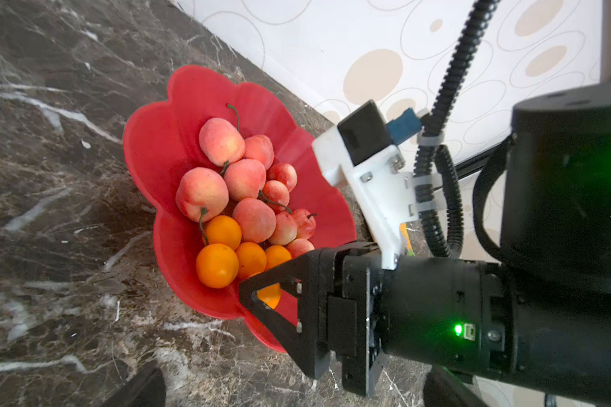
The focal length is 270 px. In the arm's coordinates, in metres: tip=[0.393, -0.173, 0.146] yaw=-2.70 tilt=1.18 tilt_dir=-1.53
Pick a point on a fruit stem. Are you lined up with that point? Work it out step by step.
Fruit stem: pixel (205, 209)
Spot straight below the gripper: (154, 393)
Error right in the picture ≈ -0.004 m
Error up in the picture ≈ 0.119 m
Picture right, in the arm's axes = (cos(yaw), sin(yaw)) = (cos(-2.70), sin(-2.70)) = (-0.904, -0.427)
Picture up, in the arm's axes = (-sin(yaw), cos(yaw)) = (0.427, -0.904)
Move = error right * picture right + error up * picture up = -0.004 * (-0.904, -0.427) + 0.119 * (0.427, -0.904) = (0.054, -0.106) m
New position = tip + move = (0.393, -0.173) + (0.054, -0.106) = (0.447, -0.279) m
Distance to move = sqrt(0.054^2 + (-0.106)^2) = 0.119 m
Lined up (within 0.02 m)? 0.119 >= 0.02, so no
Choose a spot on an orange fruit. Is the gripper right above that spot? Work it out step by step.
Orange fruit: pixel (215, 259)
Spot straight below the gripper: (154, 393)
Error right in the picture ≈ 0.009 m
Error up in the picture ≈ 0.080 m
Picture right, in the arm's axes = (cos(yaw), sin(yaw)) = (cos(-2.70), sin(-2.70)) = (-0.904, -0.427)
Picture up, in the arm's axes = (-sin(yaw), cos(yaw)) = (0.427, -0.904)
Move = error right * picture right + error up * picture up = 0.009 * (-0.904, -0.427) + 0.080 * (0.427, -0.904) = (0.026, -0.076) m
New position = tip + move = (0.393, -0.173) + (0.026, -0.076) = (0.419, -0.249) m
Distance to move = sqrt(0.026^2 + (-0.076)^2) = 0.080 m
Lined up (within 0.02 m)? 0.080 >= 0.02, so no
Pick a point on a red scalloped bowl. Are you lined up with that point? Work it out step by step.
Red scalloped bowl: pixel (162, 151)
Spot straight below the gripper: (154, 393)
Error right in the picture ≈ -0.046 m (measured parallel to the ground, though from here the point appears right of the landing spot)
Error up in the picture ≈ 0.150 m
Picture right, in the arm's axes = (cos(yaw), sin(yaw)) = (cos(-2.70), sin(-2.70)) = (-0.904, -0.427)
Picture up, in the arm's axes = (-sin(yaw), cos(yaw)) = (0.427, -0.904)
Move = error right * picture right + error up * picture up = -0.046 * (-0.904, -0.427) + 0.150 * (0.427, -0.904) = (0.106, -0.116) m
New position = tip + move = (0.393, -0.173) + (0.106, -0.116) = (0.499, -0.289) m
Distance to move = sqrt(0.106^2 + (-0.116)^2) = 0.157 m
Lined up (within 0.02 m)? 0.157 >= 0.02, so no
